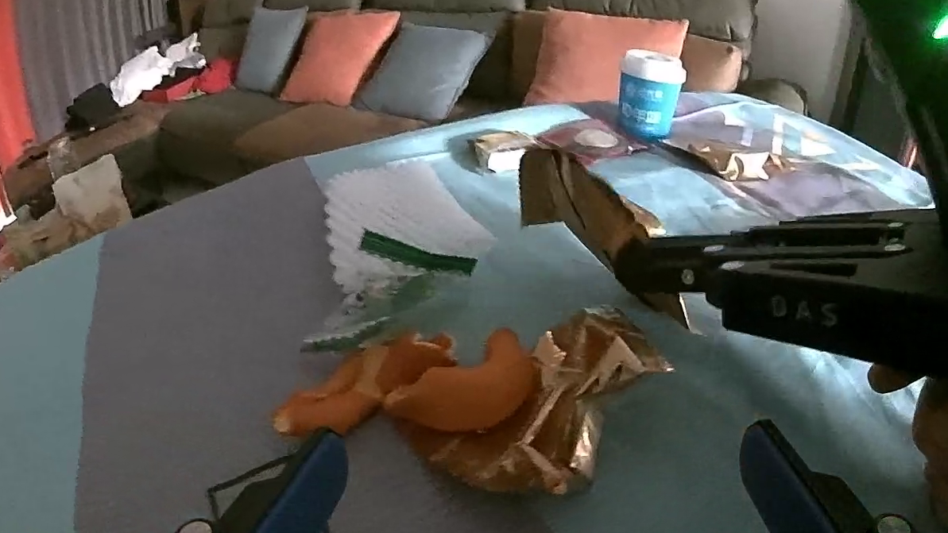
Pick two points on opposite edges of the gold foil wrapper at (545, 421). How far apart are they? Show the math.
Actual size ≈ 8.1 cm
Endpoints: (454, 477), (658, 352)
Size in the image = sqrt((658 - 454)^2 + (477 - 352)^2) = 239 px
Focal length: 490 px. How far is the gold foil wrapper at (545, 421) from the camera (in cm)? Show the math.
Depth = focal length * actual size / size in the image = 490 * 8.1 / 239 = 16.6 cm
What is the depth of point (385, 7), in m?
1.606
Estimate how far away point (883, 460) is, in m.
0.160
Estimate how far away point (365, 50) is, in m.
1.517
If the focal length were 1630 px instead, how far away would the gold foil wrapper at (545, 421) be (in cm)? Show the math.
Depth = focal length * actual size / size in the image = 1630 * 8.1 / 239 = 55.2 cm
